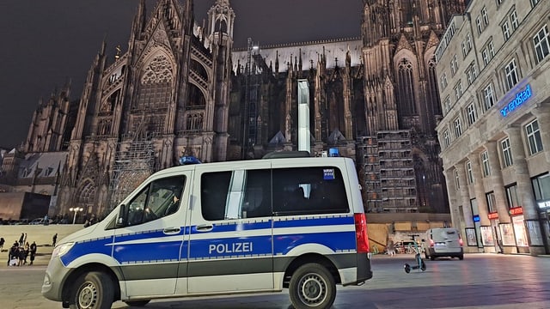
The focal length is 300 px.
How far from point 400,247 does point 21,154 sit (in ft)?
178

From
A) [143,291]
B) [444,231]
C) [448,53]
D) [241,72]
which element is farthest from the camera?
[241,72]

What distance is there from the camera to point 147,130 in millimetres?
38500

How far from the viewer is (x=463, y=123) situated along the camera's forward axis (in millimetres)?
22578

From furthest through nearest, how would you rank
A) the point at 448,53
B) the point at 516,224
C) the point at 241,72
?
1. the point at 241,72
2. the point at 448,53
3. the point at 516,224

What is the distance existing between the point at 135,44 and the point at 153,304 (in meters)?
45.1

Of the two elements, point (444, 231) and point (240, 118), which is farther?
point (240, 118)

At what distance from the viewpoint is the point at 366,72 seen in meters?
38.8

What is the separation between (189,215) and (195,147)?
32909 millimetres

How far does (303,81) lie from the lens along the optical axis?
994cm

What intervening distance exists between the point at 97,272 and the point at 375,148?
111ft

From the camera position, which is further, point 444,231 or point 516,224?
point 516,224

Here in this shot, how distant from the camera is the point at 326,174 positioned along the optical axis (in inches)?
181

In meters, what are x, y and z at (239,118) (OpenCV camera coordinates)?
(-4.96, -5.08, 42.38)

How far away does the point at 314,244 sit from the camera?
167 inches

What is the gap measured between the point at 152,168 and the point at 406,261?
30.0m

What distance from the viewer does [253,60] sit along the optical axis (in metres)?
48.7

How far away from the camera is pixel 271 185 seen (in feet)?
15.0

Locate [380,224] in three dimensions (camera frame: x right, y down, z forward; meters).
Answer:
(9.58, 6.37, 27.73)

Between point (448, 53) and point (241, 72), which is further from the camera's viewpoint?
point (241, 72)

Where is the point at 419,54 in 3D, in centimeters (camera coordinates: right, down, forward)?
(1796, -1242, 3781)

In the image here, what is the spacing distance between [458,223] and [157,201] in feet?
87.4

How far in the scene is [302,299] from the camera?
4.16m
